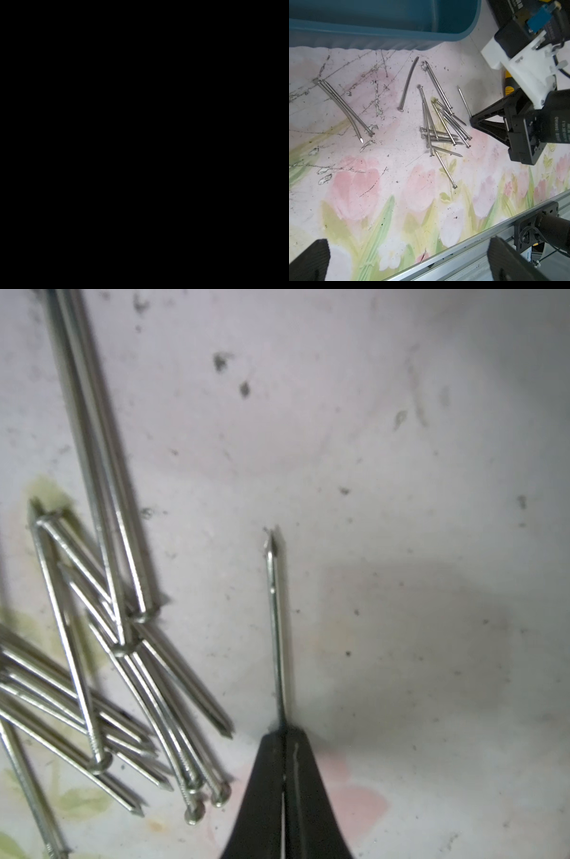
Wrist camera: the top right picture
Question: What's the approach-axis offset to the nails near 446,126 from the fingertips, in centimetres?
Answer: 18.9 cm ahead.

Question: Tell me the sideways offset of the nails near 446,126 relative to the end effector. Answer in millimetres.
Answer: Best guess: 58 mm right.

